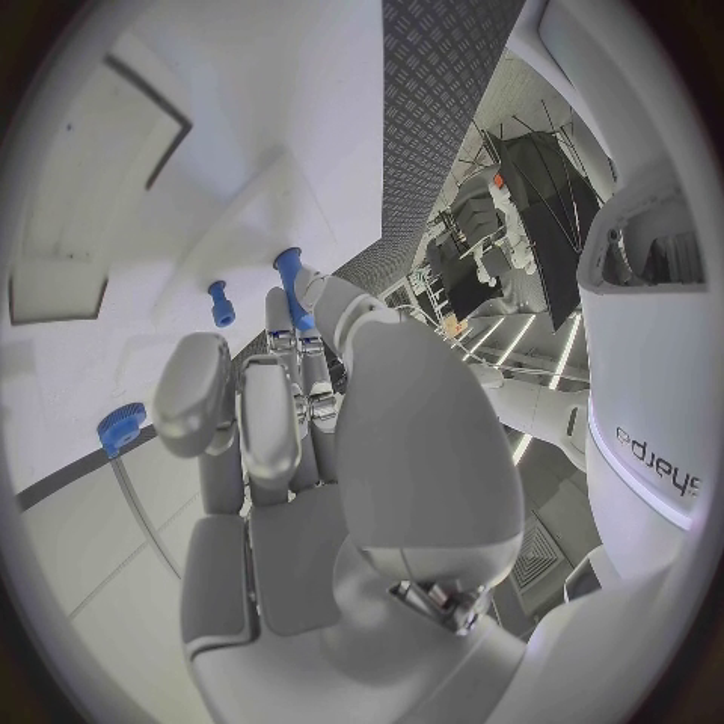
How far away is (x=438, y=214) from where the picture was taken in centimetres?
174.1

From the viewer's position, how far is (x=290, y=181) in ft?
0.27

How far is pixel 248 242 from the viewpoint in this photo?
94 mm

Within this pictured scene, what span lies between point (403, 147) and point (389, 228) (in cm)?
11.2

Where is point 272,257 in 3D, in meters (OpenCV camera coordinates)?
(-0.057, -0.056, 0.122)

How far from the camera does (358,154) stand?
0.09 meters

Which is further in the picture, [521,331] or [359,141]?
[521,331]

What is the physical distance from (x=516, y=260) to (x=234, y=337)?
10.259 ft

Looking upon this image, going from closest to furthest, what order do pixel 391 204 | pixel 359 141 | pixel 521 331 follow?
pixel 359 141, pixel 391 204, pixel 521 331

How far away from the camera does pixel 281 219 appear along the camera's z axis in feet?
0.33

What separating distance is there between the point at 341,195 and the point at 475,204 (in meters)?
1.71

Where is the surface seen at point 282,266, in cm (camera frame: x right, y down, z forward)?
(-4.9, -5.1, 12.4)

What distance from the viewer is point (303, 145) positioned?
2.70 inches

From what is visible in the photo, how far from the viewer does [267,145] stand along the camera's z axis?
0.06m

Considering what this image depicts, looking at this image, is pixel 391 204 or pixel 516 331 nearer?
pixel 391 204

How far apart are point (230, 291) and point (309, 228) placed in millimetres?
65

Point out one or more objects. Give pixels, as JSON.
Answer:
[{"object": "peg", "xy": [290, 287]}]

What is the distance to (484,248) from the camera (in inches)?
78.05
